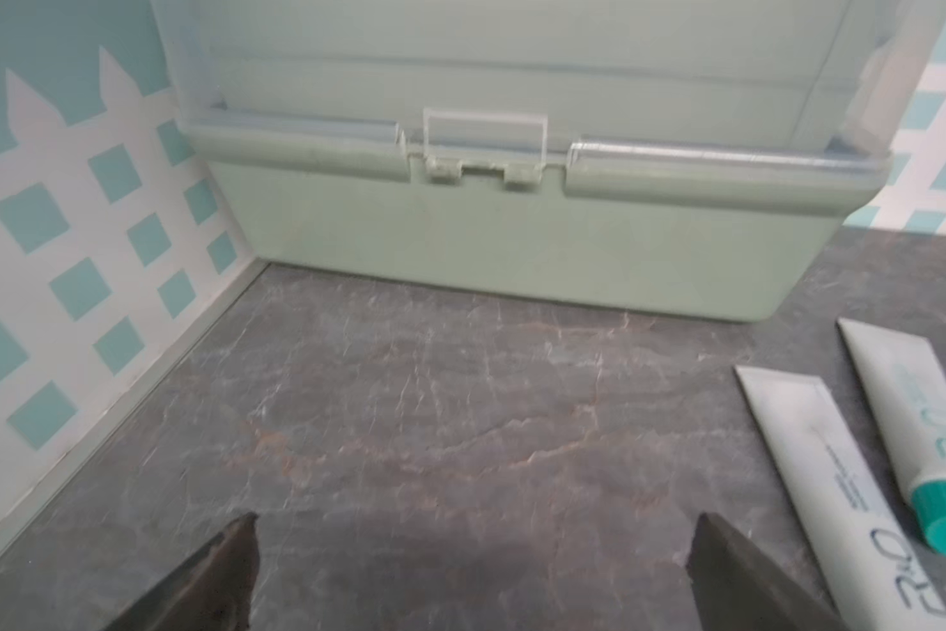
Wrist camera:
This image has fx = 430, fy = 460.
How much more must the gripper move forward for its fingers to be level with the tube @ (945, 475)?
0.076 m.
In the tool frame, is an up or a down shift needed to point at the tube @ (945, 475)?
Down.
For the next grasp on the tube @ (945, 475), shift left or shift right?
Right.
